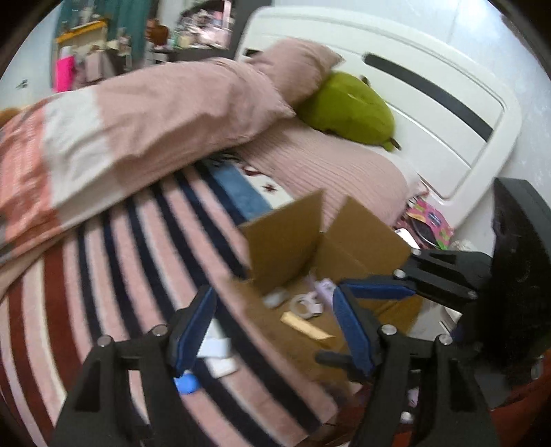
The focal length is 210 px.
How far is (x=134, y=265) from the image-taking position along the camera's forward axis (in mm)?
307

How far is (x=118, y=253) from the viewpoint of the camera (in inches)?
12.22

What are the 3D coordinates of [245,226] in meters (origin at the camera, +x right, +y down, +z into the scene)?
(-0.026, -0.006, 0.191)

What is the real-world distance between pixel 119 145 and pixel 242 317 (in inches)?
15.51

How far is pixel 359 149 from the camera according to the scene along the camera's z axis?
1.794ft

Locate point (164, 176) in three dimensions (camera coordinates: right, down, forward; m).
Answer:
(-0.275, -0.142, 0.467)

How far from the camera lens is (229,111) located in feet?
1.38

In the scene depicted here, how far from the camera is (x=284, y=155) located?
0.50 m

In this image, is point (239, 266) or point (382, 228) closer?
point (382, 228)

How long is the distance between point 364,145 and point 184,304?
630mm

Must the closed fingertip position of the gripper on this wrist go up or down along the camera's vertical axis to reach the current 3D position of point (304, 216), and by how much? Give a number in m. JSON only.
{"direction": "up", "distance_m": 0.055}

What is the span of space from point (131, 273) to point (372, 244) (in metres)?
0.38

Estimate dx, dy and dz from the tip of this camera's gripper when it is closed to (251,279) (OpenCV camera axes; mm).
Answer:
(-25, 16, 96)

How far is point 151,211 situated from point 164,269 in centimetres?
14.8

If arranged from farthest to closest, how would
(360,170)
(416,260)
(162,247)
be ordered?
(360,170) > (162,247) > (416,260)

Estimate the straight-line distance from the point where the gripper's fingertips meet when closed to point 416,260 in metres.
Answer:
0.12

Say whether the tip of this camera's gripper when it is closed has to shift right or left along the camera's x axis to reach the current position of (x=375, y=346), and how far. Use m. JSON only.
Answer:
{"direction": "right", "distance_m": 0.043}

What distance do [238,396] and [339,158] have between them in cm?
53.9

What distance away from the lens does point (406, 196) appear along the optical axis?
1.650 feet

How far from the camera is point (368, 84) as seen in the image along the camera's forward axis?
569 millimetres

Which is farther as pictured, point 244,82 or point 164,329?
point 244,82

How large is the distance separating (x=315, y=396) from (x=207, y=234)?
1.100ft

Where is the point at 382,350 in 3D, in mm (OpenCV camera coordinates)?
(45, 49, 70)

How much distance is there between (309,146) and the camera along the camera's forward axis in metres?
0.53

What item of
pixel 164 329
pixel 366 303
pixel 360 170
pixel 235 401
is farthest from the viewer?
pixel 360 170

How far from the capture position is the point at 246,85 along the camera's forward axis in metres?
0.40

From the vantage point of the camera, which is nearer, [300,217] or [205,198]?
[300,217]
